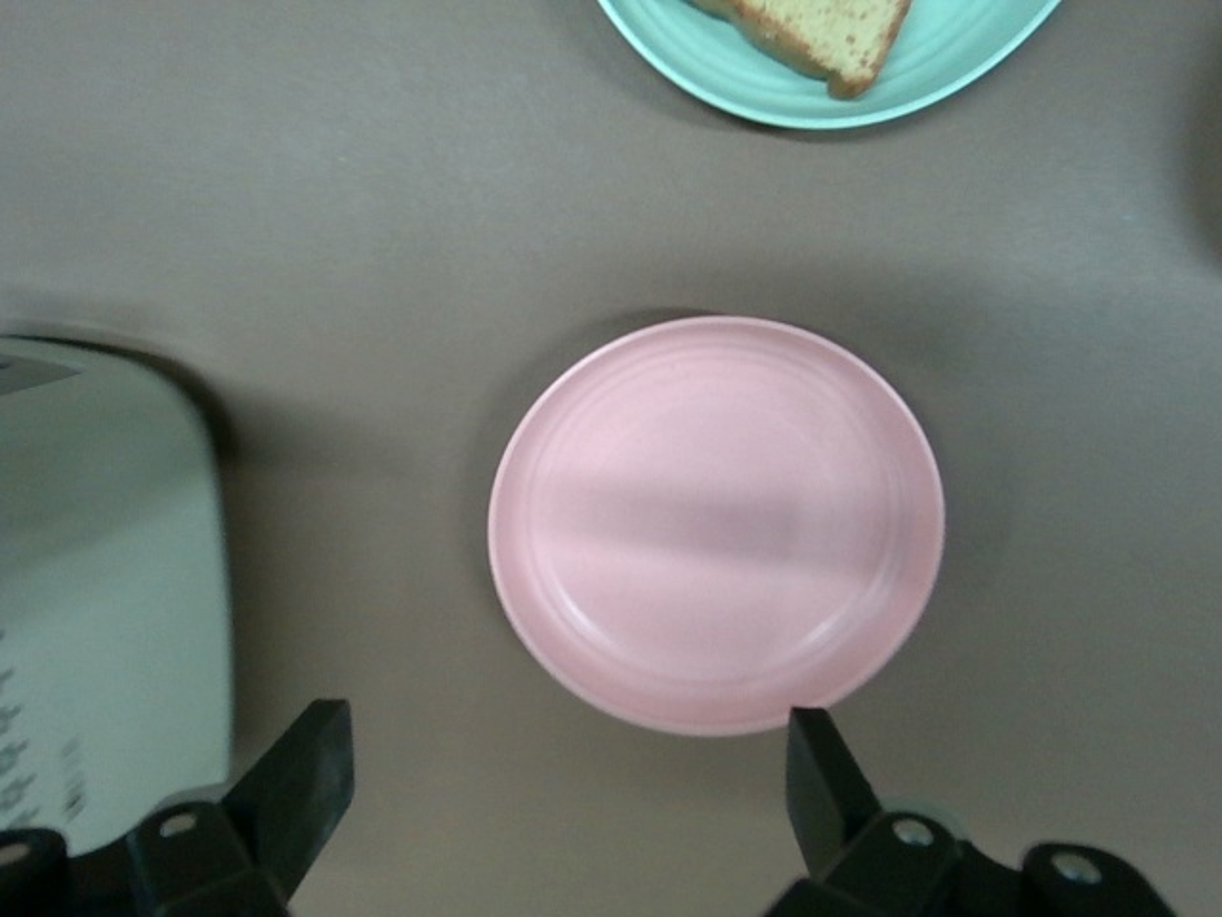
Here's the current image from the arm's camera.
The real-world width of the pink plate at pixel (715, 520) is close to 202 millimeters.
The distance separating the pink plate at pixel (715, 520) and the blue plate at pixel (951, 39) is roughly 215 millimeters.
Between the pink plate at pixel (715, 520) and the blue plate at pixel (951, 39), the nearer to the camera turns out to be the blue plate.
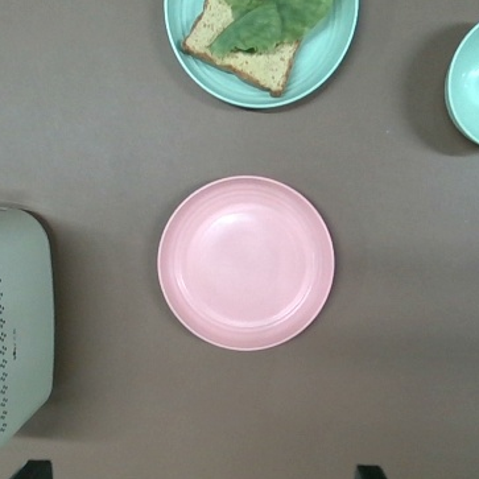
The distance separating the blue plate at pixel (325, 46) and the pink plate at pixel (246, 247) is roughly 231 millimeters.
